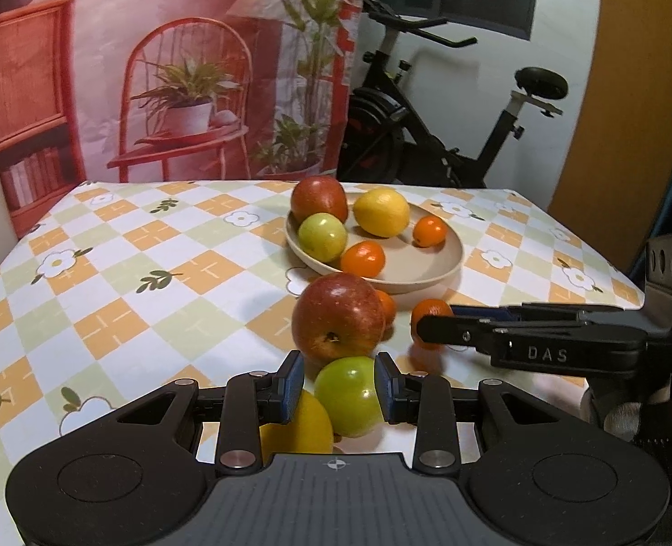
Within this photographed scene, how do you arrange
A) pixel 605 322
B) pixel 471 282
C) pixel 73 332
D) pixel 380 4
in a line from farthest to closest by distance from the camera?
pixel 380 4, pixel 471 282, pixel 73 332, pixel 605 322

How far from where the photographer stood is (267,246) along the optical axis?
0.364 m

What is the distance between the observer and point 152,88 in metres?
0.660

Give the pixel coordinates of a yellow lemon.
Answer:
(299, 431)

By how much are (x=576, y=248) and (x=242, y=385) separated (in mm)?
577

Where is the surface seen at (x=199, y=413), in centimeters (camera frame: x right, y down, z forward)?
(-4.3, 4.3, 9.3)

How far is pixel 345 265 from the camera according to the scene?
30.9 centimetres

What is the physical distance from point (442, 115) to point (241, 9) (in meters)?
1.048

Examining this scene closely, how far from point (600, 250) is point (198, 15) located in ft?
4.183

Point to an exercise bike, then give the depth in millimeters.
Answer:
[417,127], 1269 millimeters

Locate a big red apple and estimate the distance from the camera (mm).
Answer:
(338, 320), 206 mm

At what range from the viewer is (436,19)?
85.2cm

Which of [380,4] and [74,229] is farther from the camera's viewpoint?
[380,4]

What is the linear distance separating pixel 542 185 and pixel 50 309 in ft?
5.432

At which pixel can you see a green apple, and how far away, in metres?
(350, 395), 0.177 metres

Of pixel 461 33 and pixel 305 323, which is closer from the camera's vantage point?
pixel 305 323

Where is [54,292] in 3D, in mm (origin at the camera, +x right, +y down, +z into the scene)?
(-285, 18, 255)

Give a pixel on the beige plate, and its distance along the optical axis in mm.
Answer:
(435, 263), 366 mm

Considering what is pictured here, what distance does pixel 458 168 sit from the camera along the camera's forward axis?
1.236 meters

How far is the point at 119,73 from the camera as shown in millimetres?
565

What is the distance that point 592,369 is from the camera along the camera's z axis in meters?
0.122

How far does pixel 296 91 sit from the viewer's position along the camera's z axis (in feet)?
3.488
